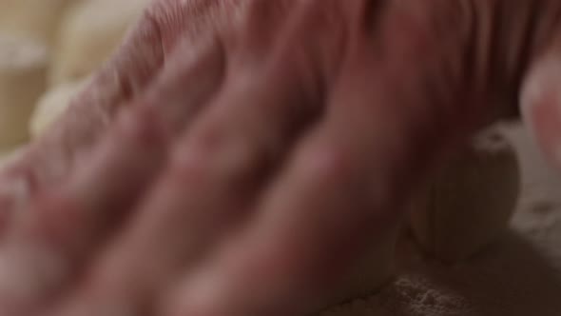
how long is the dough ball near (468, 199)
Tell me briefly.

From one end to the other, the dough ball near (468, 199) is roughly 5.0 cm.

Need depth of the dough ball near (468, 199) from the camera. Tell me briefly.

The dough ball near (468, 199) has a depth from the camera of 44.8 cm.

